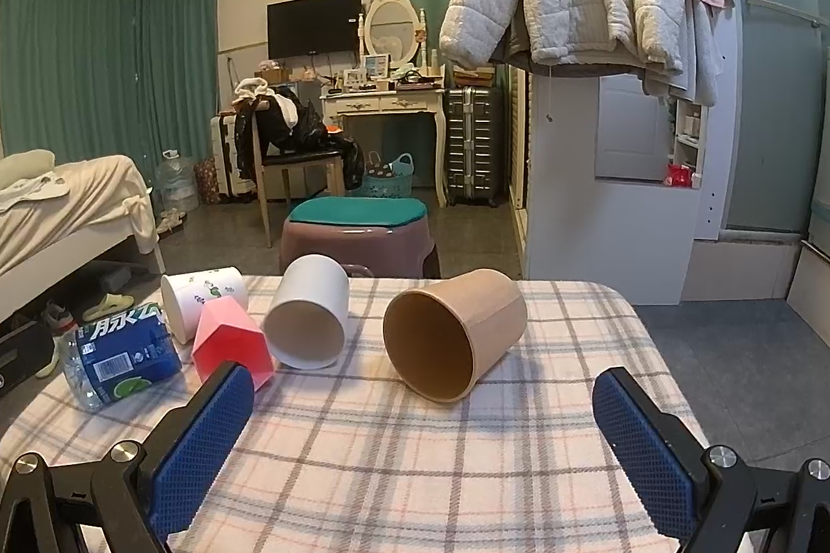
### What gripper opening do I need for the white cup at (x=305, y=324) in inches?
2.5

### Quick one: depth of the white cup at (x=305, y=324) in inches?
12.8

